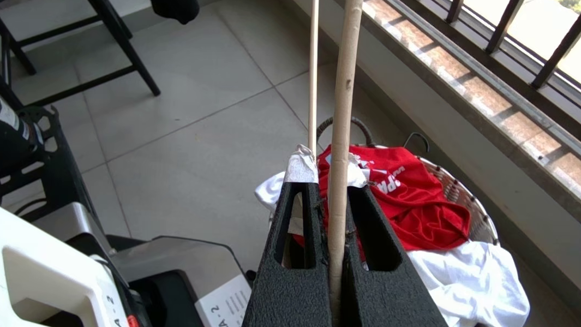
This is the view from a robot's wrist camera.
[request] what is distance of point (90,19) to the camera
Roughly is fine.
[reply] It's about 131 cm away.
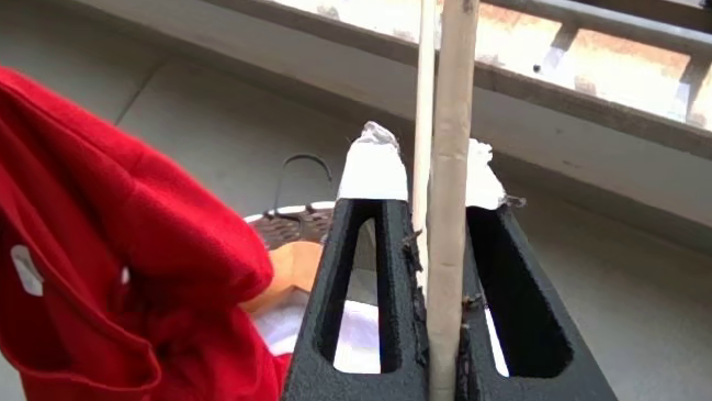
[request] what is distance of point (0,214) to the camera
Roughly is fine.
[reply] It's about 38 cm away.
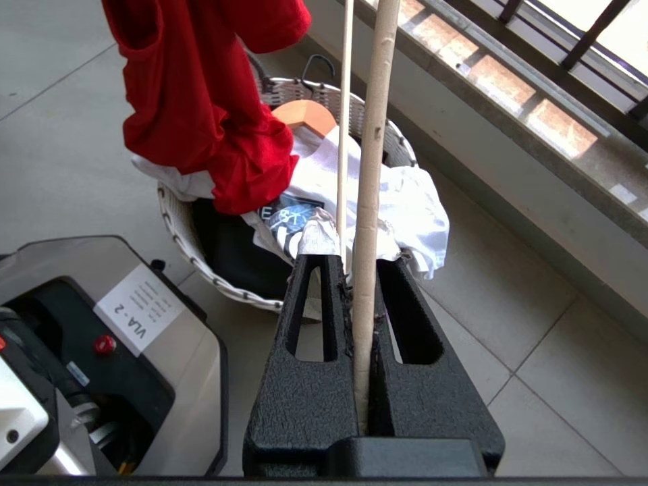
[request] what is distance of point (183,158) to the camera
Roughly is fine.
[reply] It's about 54 cm away.
